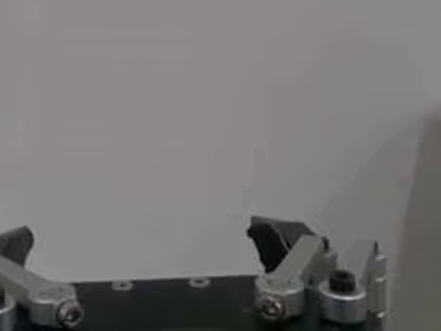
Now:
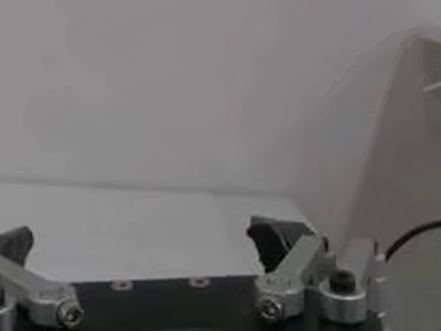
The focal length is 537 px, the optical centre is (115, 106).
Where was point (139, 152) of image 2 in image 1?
[146, 257]
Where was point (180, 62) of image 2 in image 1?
[182, 158]
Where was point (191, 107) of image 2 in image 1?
[198, 205]
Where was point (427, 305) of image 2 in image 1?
out of view
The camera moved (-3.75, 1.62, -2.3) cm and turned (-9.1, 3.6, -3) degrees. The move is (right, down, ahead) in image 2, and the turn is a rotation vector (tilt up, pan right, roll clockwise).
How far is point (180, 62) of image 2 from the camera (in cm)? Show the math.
In image 1: (182, 158)
Lens distortion: small
Without the rotation = (182, 158) rotated by (9.1, -3.6, 3) degrees = (147, 75)
Shift in x = 147 - 180 = -33 px
Pixels from centre = 147 - 115 = 32 px
Depth = (focal length × move right - pixels from centre × move ahead) / shift = (537 × (-3.75) - 32 × (-2.3)) / (-33) = (-2013.75 - (-73.6)) / (-33) = -1940.15 / (-33) = 58.8 cm
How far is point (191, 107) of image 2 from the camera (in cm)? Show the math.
In image 1: (198, 205)
Lens distortion: small
Without the rotation = (198, 205) rotated by (9.1, -3.6, 3) degrees = (160, 121)
Shift in x = 160 - 191 = -31 px
Pixels from centre = 160 - 115 = 45 px
Depth = (focal length × move right - pixels from centre × move ahead) / shift = (537 × (-3.75) - 45 × (-2.3)) / (-31) = (-2013.75 - (-103.5)) / (-31) = -1910.25 / (-31) = 61.6 cm
